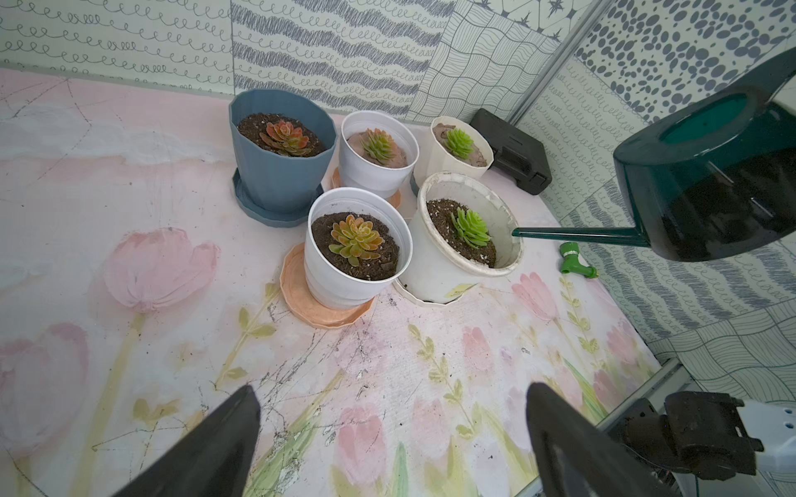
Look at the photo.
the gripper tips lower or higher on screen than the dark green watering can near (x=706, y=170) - Lower
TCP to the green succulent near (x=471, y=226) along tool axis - 306 mm
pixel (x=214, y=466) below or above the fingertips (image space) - Below
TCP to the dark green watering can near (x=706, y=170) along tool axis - 210 mm
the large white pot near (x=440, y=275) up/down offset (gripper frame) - 120 mm down
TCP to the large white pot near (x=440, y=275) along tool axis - 255 mm
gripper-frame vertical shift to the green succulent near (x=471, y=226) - 75 mm down
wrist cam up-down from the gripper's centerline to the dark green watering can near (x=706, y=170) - 24 mm up
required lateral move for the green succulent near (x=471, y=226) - Right
